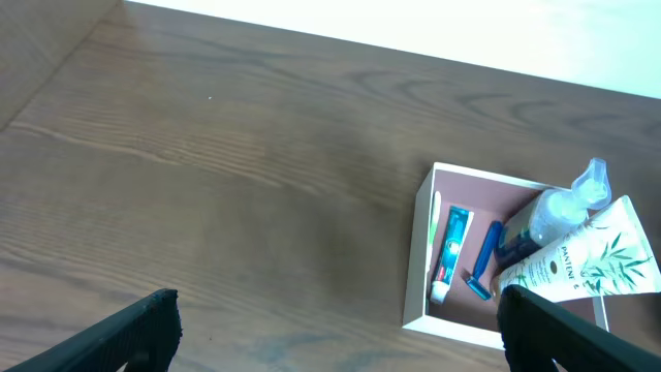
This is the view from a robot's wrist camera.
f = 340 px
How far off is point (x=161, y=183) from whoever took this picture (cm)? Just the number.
49.3
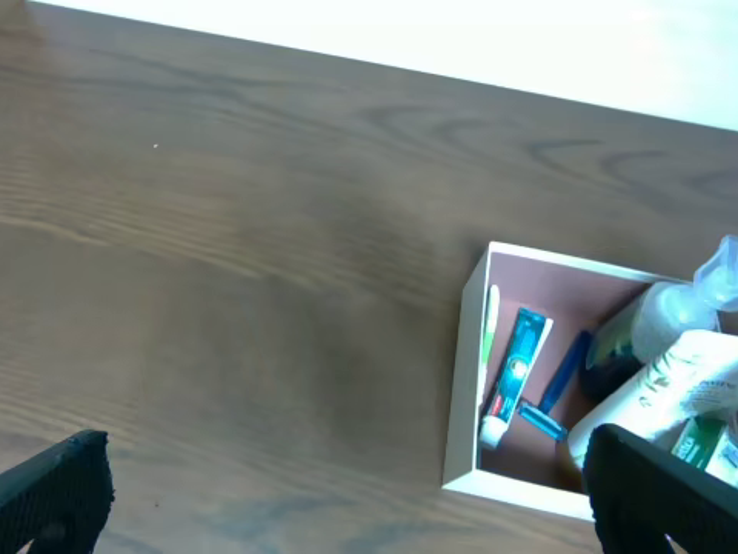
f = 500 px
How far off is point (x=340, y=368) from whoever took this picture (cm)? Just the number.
45.8
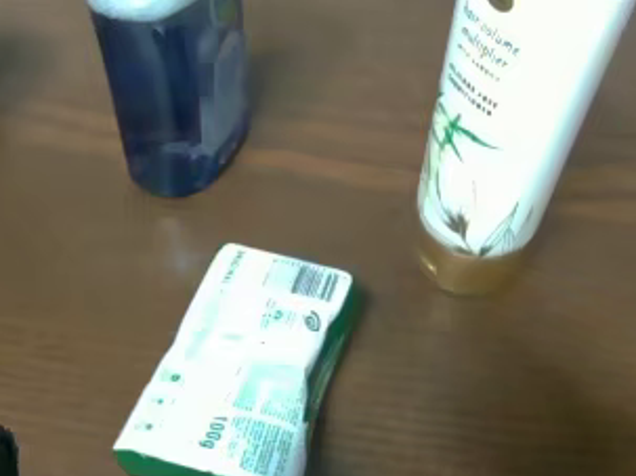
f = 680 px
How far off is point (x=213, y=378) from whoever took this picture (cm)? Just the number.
21.2
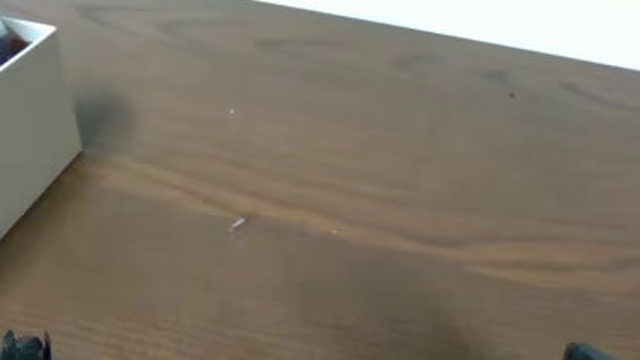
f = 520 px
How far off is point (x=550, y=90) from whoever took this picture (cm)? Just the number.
50.7
